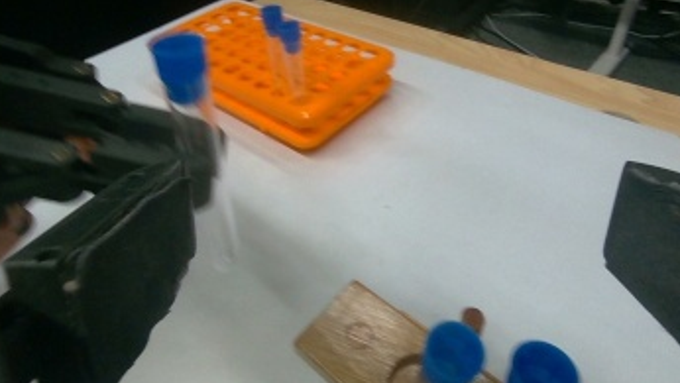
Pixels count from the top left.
Query: Please estimate the real-world length of the blue cap at (177, 50), taking its longest visible dimension. Report lengths in millimetres.
Result: Around 22 millimeters.
Query: What's the blue cap at (177, 50)'s width, in millimetres?
Result: Around 13 millimeters.
Query: Depth to the orange rack at (348, 63), please. Report lengths in millimetres.
Result: Around 386 millimeters.
Query: From the blue cap at (177, 50), how far is the wooden block at (362, 336), in millimetres?
Result: Around 117 millimeters.
